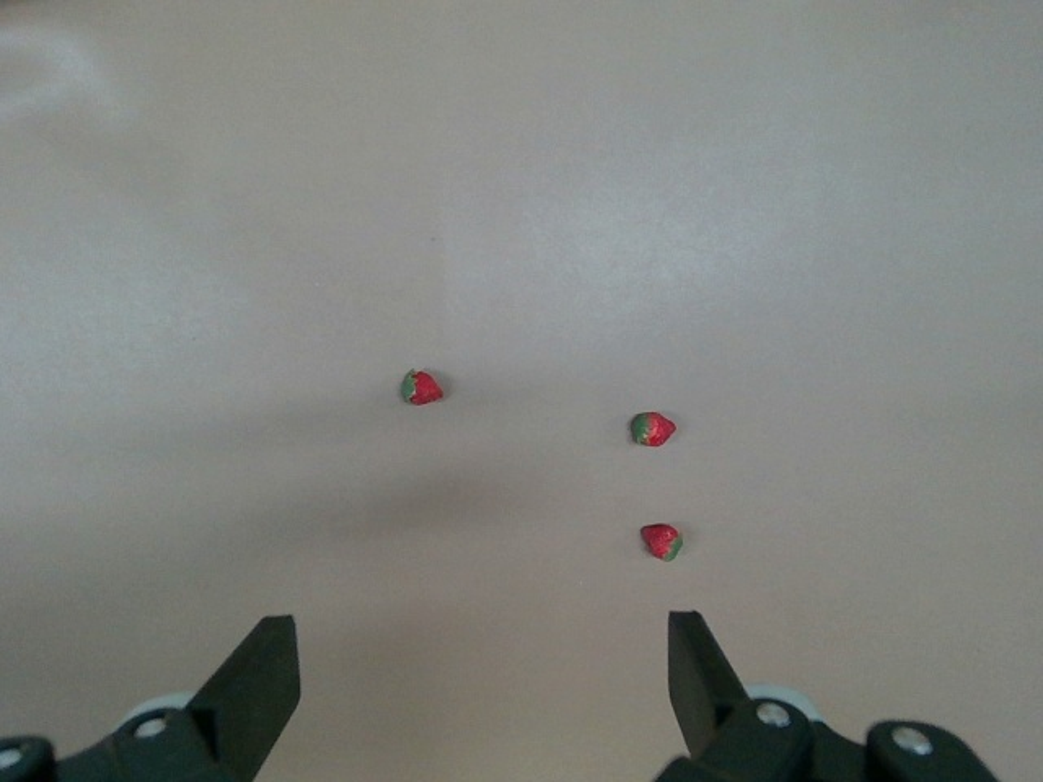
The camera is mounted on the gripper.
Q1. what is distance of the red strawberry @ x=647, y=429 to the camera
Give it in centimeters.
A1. 58.4 cm from the camera.

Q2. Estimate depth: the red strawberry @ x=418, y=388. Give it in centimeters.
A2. Somewhere near 58.2 cm.

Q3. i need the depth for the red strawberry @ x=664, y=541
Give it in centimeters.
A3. Approximately 59.8 cm.

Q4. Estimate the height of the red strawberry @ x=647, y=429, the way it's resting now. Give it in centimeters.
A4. Its top is 1.8 cm up.

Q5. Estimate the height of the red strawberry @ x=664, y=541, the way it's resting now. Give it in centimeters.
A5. It's 1.8 cm tall.

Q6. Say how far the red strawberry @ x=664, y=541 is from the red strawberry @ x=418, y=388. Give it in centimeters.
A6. Straight line: 27.3 cm.

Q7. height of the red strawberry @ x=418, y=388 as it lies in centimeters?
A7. I'd say 1.8 cm.

